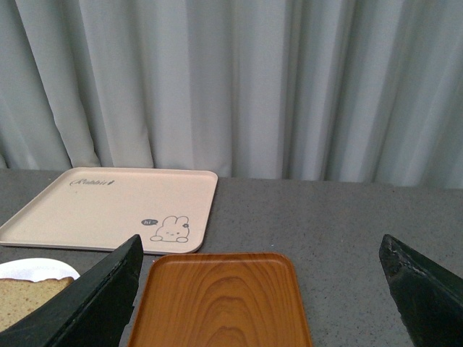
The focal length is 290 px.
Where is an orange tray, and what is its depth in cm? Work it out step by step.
Pixel: (211, 300)
Edge pixels: (141, 300), (301, 300)
Size in the image = 301 − 141 = 160 px
Real size ≈ 22.0 cm
Depth = focal length × real size ÷ size in the image = 290 × 22.0 ÷ 160 = 39.9 cm
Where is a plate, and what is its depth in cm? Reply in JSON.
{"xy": [32, 269], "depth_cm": 42.3}
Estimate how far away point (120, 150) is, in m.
0.662
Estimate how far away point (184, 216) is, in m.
0.563
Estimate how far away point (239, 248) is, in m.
0.489
